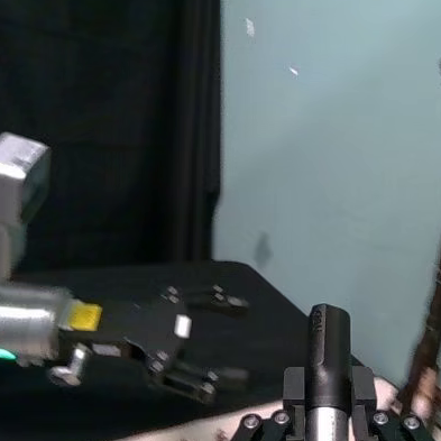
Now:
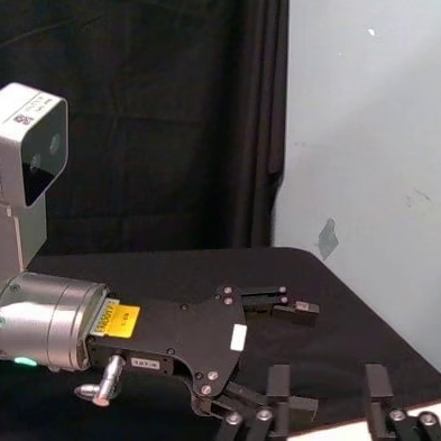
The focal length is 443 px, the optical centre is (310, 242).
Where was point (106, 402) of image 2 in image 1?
[77, 381]
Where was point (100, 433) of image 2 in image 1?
[63, 421]
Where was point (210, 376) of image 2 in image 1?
[161, 356]
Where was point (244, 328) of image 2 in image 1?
[187, 319]
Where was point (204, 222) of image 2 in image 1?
[146, 240]
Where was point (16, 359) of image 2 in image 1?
out of view
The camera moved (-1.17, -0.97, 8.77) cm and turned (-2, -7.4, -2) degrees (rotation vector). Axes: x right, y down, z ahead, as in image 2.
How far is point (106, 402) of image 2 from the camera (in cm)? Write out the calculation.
In image 1: (77, 381)
Lens distortion: small
Without the rotation = (77, 381) rotated by (2, 7.4, 2) degrees = (144, 350)
Parallax in y = 350 - 402 = -52 px
Pixels from centre = 350 - 242 = 108 px
Depth = (focal length · move down - pixels from centre · move ahead) / parallax = (443 · (-0.97) - 108 · 8.77) / (-52) = (-429.71 - 947.16) / (-52) = -1376.87 / (-52) = 26.5 cm
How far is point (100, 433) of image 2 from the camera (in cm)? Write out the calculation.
In image 1: (63, 421)
Lens distortion: small
Without the rotation = (63, 421) rotated by (2, 7.4, 2) degrees = (131, 386)
Parallax in y = 386 - 433 = -47 px
Pixels from centre = 386 - 242 = 144 px
Depth = (focal length · move down - pixels from centre · move ahead) / parallax = (443 · (-0.97) - 144 · 8.77) / (-47) = (-429.71 - 1262.88) / (-47) = -1692.59 / (-47) = 36.0 cm
